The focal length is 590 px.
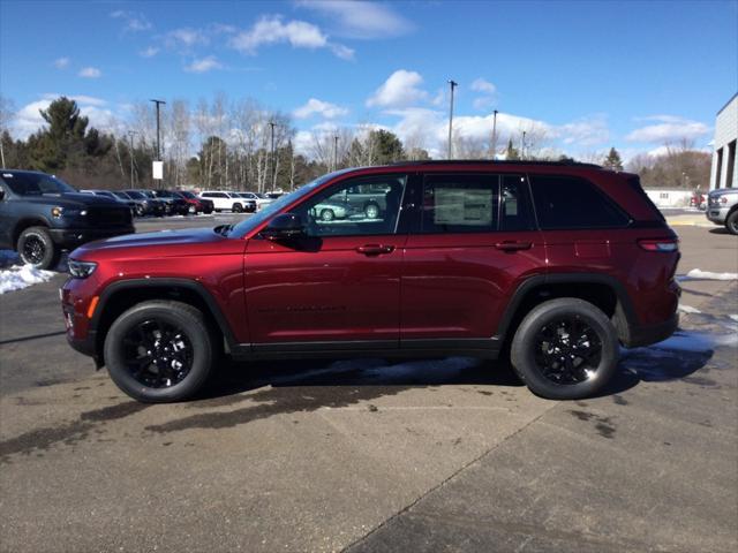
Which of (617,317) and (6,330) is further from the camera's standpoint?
(6,330)

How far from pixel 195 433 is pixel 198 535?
1.26 metres

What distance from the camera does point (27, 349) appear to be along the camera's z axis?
609cm

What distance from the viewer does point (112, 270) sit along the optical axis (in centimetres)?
435

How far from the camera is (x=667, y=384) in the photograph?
5.09m

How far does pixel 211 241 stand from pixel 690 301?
7223 millimetres

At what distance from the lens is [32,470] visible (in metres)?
3.52

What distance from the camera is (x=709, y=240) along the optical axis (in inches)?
693

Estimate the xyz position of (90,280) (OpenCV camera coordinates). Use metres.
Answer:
(-2.08, 0.03, 4.39)

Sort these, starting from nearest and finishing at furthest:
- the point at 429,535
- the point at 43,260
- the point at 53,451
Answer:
the point at 429,535 < the point at 53,451 < the point at 43,260

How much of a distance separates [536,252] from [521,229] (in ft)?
0.70

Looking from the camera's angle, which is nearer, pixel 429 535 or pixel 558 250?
pixel 429 535

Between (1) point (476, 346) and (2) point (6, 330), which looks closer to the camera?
(1) point (476, 346)

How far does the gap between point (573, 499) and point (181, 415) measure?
2.77 m

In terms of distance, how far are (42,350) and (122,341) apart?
7.20ft

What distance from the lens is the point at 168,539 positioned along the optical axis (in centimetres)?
281

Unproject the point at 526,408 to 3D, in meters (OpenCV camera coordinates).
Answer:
(1.21, 1.01, 4.52)

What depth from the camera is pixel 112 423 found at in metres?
4.23

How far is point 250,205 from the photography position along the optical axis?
4691cm

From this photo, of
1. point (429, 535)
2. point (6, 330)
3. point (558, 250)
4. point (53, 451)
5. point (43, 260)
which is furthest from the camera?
point (43, 260)

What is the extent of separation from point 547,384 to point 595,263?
1.02 meters

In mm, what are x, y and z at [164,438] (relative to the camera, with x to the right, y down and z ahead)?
(-1382, 1094, 3971)

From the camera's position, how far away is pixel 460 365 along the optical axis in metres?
5.56
